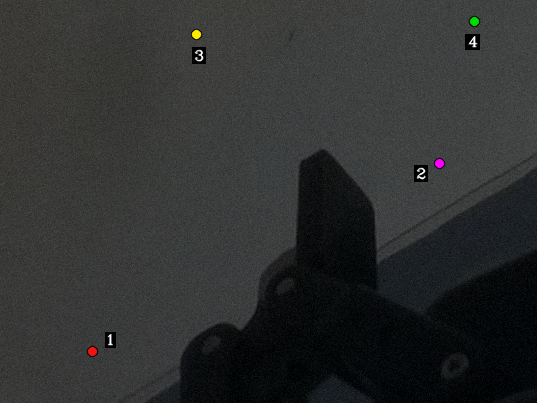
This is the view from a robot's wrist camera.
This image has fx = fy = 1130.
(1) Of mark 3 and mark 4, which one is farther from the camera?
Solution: mark 4
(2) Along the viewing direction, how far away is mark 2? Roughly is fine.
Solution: 58 centimetres
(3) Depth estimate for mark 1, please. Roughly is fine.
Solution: 55 centimetres
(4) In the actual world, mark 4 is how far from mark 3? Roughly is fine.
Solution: 14 centimetres
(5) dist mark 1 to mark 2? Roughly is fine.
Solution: 20 centimetres
